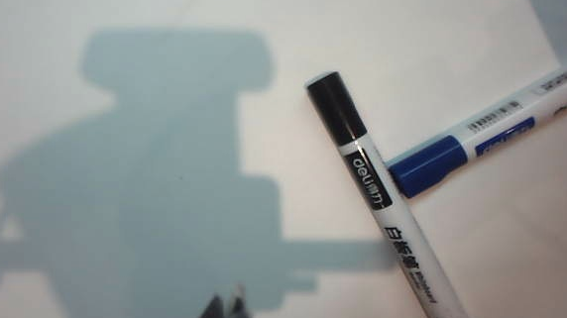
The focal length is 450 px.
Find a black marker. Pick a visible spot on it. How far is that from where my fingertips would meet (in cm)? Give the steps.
Where the fingertips would meet: pixel (226, 315), depth ≈ 9.5 cm
Black marker: pixel (385, 224), depth ≈ 19.8 cm
Ahead = object depth - fingertip depth = 19.8 - 9.5 = 10.3 cm
Right of the fingertips ≈ 6.0 cm
Down from the fingertips ≈ 0.2 cm
Total distance = √(ahead² + right² + down²) = √(10.3² + 6.0² + 0.2²) = 11.9 cm
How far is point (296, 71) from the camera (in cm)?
21.1
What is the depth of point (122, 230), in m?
0.214
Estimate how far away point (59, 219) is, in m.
0.215
